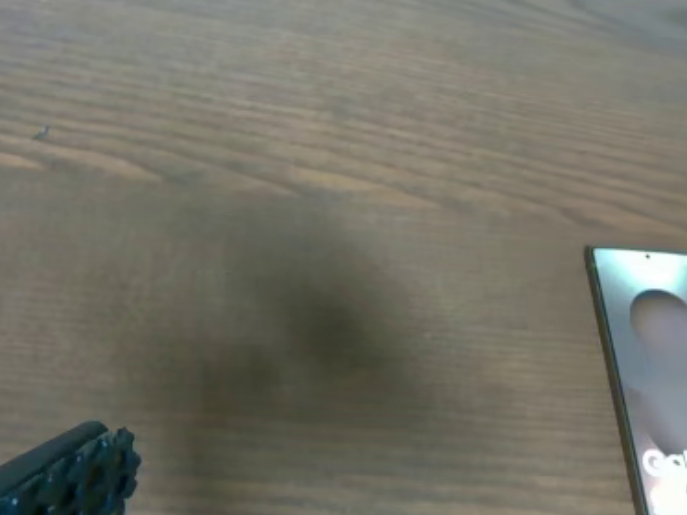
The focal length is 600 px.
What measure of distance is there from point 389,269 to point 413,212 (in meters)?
0.044

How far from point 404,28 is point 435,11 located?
3.8cm

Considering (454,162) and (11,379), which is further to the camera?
(454,162)

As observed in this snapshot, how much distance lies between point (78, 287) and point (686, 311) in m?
0.336

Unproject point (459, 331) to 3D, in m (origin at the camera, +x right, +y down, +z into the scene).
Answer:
(0.064, 0.040, 0.321)

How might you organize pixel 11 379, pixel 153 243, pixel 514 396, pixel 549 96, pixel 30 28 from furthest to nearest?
pixel 549 96, pixel 30 28, pixel 153 243, pixel 514 396, pixel 11 379

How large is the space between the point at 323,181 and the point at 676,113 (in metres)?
0.294

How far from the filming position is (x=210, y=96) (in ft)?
1.262

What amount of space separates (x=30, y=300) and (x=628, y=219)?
0.349 metres

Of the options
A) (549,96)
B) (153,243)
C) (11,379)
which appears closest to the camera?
(11,379)

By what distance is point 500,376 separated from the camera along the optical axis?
311mm

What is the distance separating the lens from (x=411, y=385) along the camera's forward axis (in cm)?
30.2

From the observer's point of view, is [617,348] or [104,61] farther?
[104,61]

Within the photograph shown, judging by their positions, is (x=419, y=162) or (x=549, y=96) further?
(x=549, y=96)

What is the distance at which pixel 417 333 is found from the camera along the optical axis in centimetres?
31.8

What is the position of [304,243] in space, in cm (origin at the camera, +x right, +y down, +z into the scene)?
(-2.0, -0.8, 33.8)

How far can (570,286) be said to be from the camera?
0.346 metres

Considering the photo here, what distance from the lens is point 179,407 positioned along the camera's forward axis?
0.284m

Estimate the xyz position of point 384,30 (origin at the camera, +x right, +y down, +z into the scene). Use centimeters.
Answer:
(3.1, -17.0, 44.3)

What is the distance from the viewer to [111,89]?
377 mm

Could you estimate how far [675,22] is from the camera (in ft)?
1.668

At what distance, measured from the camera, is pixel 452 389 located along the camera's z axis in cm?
30.4

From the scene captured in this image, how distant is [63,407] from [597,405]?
0.260 m
